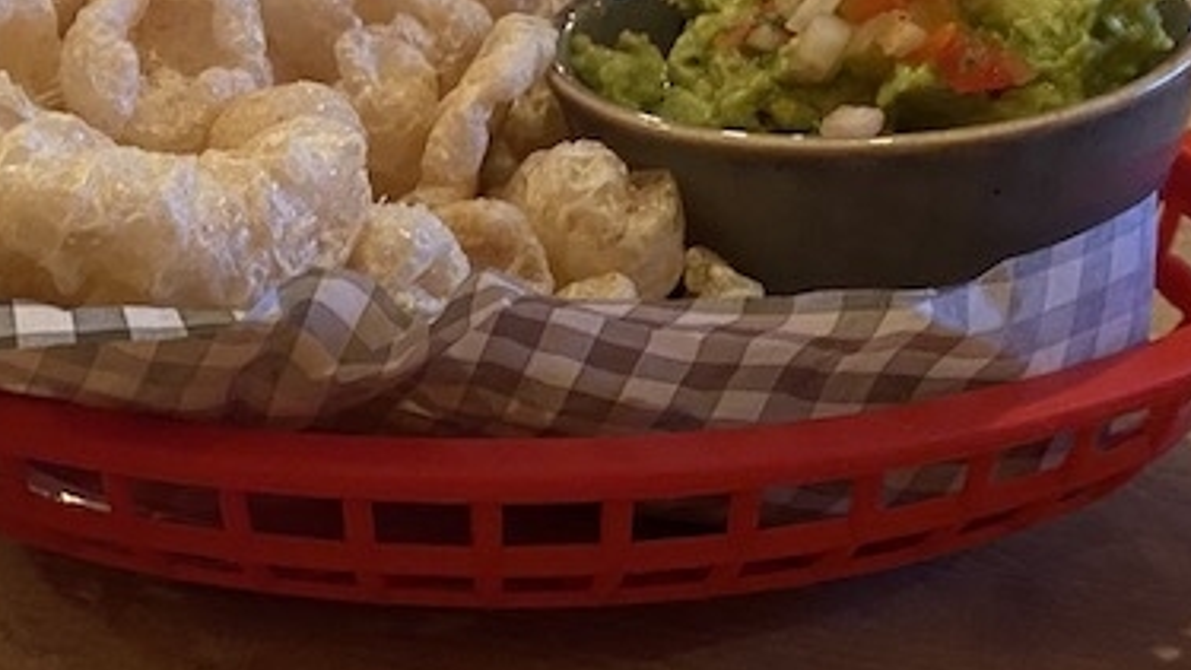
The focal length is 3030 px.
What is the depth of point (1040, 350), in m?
0.49
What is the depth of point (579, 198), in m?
0.51
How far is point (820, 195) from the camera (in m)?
0.50
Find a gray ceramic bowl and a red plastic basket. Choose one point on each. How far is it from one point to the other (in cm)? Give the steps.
Gray ceramic bowl: at (897, 176), depth ~ 49.8 cm
Red plastic basket: at (608, 477), depth ~ 46.4 cm
Difference in the image plane ~ 6.8 cm
Depth difference = 49.8 - 46.4 = 3.4 cm
Total distance = sqrt(difference in the image plane**2 + depth difference**2) = sqrt(6.8**2 + 3.4**2) = 7.6 cm
